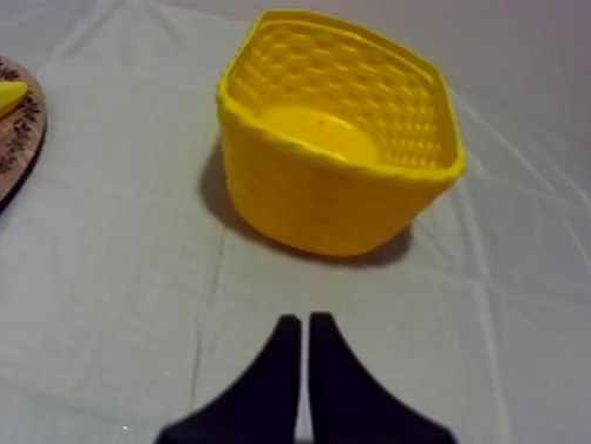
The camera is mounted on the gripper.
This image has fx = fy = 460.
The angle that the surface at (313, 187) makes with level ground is 81°.
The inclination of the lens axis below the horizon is 46°.
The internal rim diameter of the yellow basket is 211 millimetres.
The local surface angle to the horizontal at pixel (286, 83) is 82°.
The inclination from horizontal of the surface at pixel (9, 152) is 6°.
